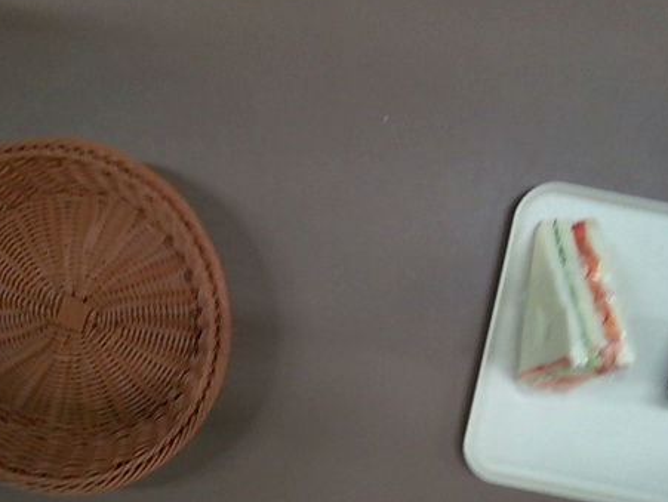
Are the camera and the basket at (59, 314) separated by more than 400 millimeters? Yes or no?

yes

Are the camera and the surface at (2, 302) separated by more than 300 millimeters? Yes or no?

yes

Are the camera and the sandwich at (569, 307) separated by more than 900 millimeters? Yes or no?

no

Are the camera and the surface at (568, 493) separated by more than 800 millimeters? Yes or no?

no

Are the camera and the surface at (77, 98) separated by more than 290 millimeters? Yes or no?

yes

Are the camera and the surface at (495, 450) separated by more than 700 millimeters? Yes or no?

no

